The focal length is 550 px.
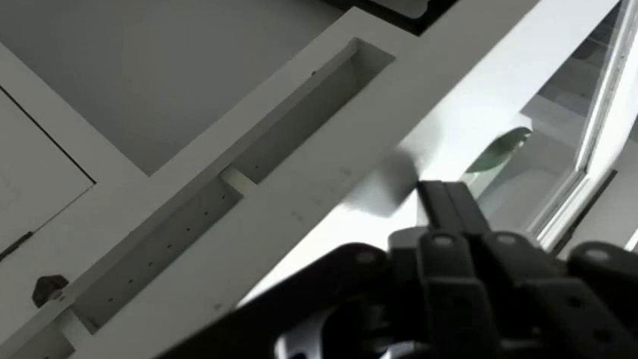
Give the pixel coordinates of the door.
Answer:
[535, 58]

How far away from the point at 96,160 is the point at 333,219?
0.498 meters

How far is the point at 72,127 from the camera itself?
24.75 inches

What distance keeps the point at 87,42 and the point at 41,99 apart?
2.236ft

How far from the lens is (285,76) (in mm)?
604

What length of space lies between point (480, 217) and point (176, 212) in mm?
433

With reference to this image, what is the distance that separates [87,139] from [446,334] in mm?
591

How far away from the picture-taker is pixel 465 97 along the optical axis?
0.171m

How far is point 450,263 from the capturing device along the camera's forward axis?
11.8 cm

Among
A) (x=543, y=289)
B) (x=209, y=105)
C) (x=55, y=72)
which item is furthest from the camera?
(x=55, y=72)

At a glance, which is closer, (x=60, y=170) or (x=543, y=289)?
(x=543, y=289)

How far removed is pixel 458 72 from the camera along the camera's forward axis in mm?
166

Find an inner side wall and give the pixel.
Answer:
[173, 243]

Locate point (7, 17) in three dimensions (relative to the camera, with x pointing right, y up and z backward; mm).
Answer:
(-708, 369, -1279)

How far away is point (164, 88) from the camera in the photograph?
45.34 inches

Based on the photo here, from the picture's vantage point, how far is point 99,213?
542mm

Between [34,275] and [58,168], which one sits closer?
[34,275]

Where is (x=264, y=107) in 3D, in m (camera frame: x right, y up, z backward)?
(-0.057, 0.077, -0.585)

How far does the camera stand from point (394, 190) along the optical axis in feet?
0.548
